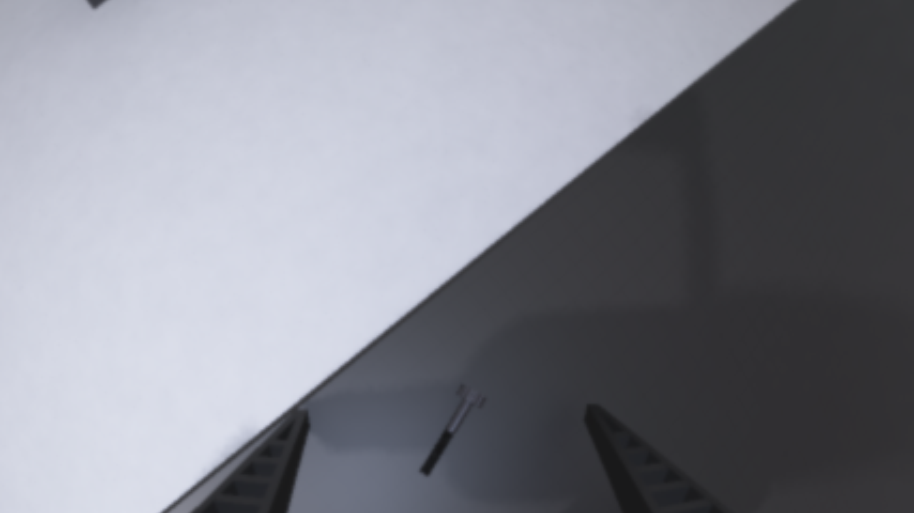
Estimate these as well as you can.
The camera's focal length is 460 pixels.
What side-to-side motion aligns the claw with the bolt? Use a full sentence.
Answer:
The TCP must translate sideways to align with the bolt, by 1 mm right.
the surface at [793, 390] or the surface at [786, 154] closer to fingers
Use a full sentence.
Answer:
Among the surface at [793, 390] and the surface at [786, 154], the end effector's fingertips are closer to the surface at [793, 390].
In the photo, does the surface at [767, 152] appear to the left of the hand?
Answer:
No.
